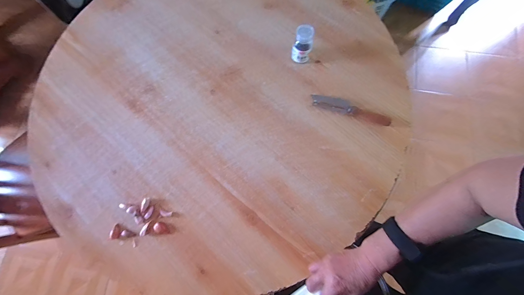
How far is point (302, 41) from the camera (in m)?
0.54
